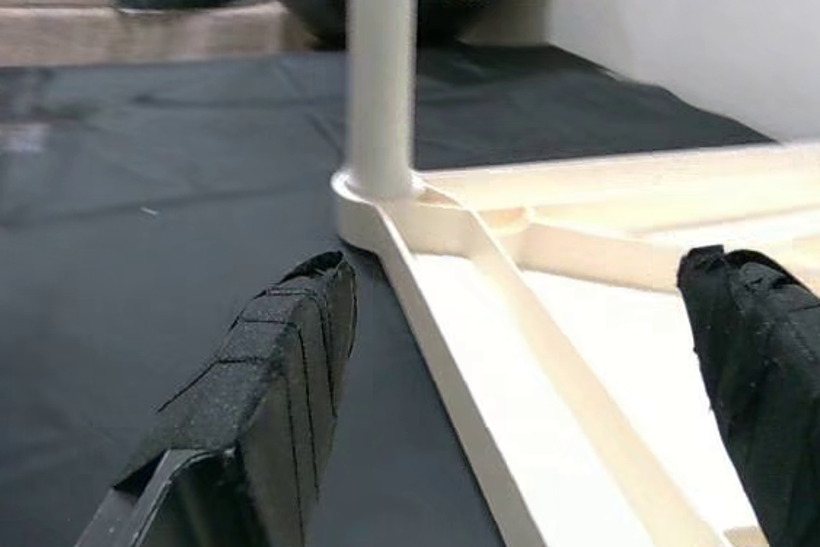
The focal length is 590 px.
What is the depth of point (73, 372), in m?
0.258
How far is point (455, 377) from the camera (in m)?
0.247
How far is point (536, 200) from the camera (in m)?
0.400
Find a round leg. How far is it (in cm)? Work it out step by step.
Pixel: (382, 29)
Opposite edges: (348, 31), (414, 32)
Span in pixels = √((414 − 348)² + (32 − 31)²) = 66 px
Physical span ≈ 3.7 cm
Distance = focal length × physical span ÷ span in pixels = 590 × 3.7 ÷ 66 = 33.1 cm
